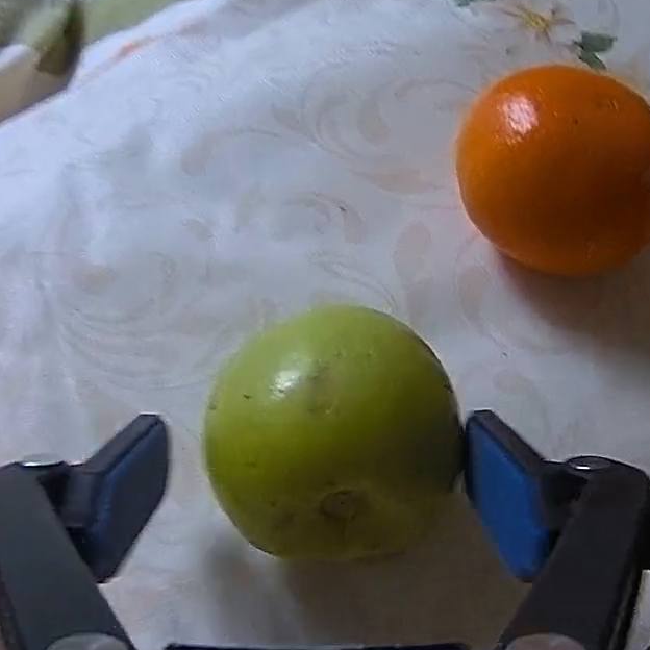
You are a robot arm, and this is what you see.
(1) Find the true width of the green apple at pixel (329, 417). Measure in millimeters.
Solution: Approximately 47 millimeters.
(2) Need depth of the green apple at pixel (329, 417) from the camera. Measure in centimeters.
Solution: It's roughly 13.2 centimeters from the lens.
